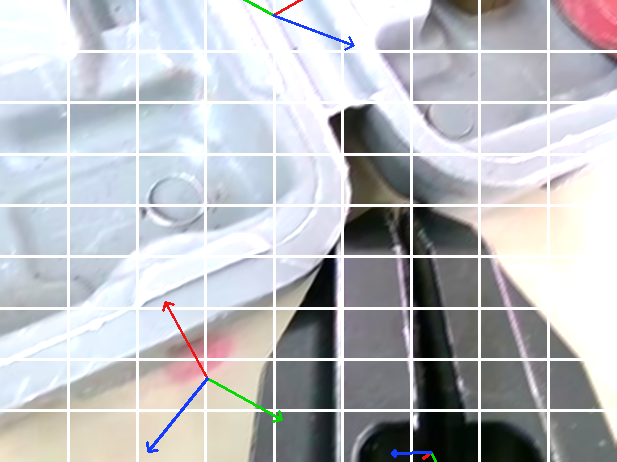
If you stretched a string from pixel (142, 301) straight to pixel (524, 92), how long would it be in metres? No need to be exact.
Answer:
0.07 metres
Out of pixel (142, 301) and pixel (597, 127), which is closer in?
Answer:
Pixel (142, 301) is in front.
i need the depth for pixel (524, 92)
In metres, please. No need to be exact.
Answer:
0.11 metres from the camera.
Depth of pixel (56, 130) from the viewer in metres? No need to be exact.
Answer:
It's roughly 0.10 metres from the lens.
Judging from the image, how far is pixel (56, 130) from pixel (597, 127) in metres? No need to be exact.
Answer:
Best guess: 0.08 metres.
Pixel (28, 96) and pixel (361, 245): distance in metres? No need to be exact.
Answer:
Around 0.05 metres, point to point.
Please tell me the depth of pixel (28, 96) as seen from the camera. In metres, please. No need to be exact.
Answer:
Around 0.09 metres.
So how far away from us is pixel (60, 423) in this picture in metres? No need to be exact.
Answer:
I'd estimate 0.09 metres.
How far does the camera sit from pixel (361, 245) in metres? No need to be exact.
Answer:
Depth: 0.08 metres.
